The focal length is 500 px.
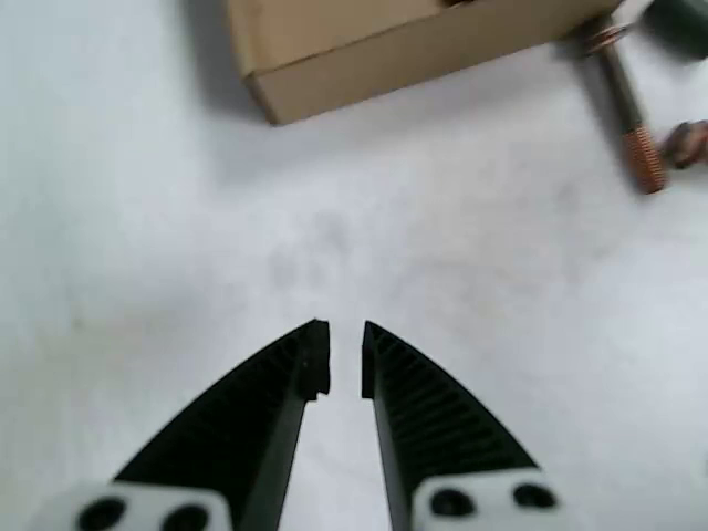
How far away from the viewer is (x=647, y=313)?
0.209 m

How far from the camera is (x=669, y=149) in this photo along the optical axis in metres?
0.209

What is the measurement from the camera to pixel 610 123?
216mm

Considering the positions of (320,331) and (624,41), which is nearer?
(320,331)

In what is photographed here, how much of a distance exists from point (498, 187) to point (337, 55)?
0.290 feet

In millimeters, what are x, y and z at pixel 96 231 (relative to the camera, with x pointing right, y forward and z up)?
(-120, 234, 16)

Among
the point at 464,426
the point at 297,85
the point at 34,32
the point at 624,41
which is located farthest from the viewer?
the point at 34,32

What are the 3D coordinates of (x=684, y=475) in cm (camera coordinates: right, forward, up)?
(13.5, 20.3, -8.6)

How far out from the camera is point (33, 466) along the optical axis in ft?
0.747

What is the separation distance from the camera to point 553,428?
209mm

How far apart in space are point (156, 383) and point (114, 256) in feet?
0.202

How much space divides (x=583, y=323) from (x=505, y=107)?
0.325 feet

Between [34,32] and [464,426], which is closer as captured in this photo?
[464,426]

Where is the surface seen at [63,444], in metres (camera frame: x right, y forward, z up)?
(-0.132, 0.227, -0.081)

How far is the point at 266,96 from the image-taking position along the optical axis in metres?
0.196

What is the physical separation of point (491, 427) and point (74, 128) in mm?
236

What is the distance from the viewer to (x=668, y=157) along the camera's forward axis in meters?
0.211

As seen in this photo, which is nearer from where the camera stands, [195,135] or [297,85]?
[297,85]

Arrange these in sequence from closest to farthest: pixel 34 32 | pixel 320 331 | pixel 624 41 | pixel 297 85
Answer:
pixel 320 331
pixel 297 85
pixel 624 41
pixel 34 32

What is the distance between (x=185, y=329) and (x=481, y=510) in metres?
0.181

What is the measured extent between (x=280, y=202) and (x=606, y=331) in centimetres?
15.1

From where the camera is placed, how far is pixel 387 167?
0.733 ft

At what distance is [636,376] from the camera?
0.681 feet
